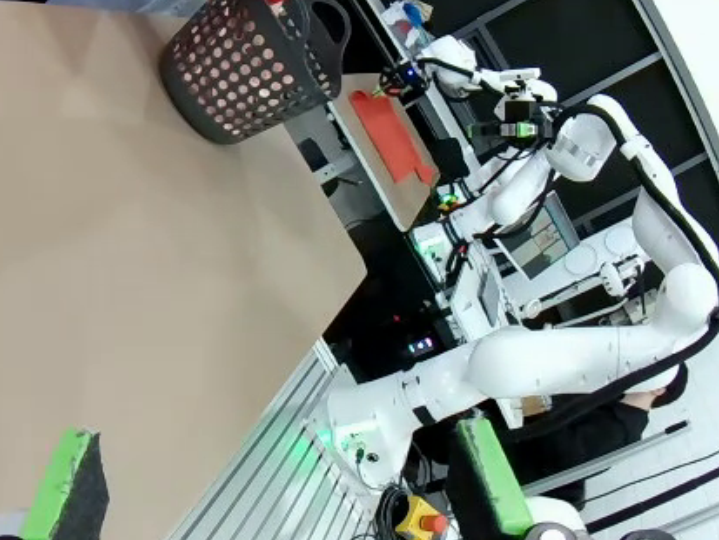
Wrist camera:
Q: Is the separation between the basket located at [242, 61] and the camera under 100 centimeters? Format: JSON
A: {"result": true}
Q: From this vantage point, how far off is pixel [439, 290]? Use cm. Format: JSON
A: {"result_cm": 215.8}
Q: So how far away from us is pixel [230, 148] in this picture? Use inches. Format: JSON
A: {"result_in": 38.8}
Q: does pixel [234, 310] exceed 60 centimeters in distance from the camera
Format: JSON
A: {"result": true}
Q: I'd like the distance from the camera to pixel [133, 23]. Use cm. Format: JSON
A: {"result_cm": 87.4}
